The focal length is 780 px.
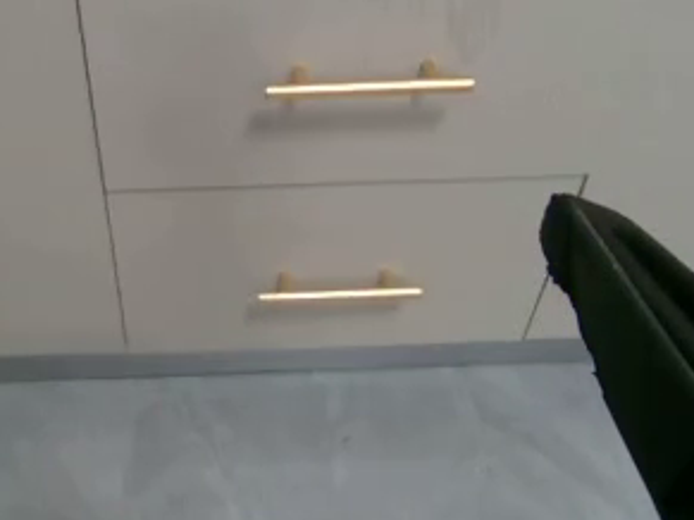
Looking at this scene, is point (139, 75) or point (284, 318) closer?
point (139, 75)

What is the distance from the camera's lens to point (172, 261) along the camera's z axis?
707mm

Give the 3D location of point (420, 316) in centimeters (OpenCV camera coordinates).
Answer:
(7.2, 5.8, 84.6)

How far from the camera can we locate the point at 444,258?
77.8 centimetres

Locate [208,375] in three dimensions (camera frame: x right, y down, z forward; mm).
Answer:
(-151, 125, 837)

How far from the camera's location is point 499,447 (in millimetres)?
829

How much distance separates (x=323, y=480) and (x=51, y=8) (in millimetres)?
506

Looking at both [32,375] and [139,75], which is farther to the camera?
[32,375]

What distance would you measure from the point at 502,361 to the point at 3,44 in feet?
2.03

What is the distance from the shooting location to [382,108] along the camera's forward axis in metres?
0.63

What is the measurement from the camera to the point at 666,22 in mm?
626

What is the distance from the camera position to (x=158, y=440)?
781 millimetres

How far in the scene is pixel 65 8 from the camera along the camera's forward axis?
0.51 m

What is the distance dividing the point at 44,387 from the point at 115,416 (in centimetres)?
8.8

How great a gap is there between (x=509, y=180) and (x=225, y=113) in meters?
0.26

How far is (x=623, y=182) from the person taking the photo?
0.75m

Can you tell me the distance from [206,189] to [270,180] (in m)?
0.06

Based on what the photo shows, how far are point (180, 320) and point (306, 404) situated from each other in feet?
0.53

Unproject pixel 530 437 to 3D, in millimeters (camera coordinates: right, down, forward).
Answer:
(179, 178, 840)

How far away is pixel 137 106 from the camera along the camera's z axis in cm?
57.8

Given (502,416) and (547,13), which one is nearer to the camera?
(547,13)
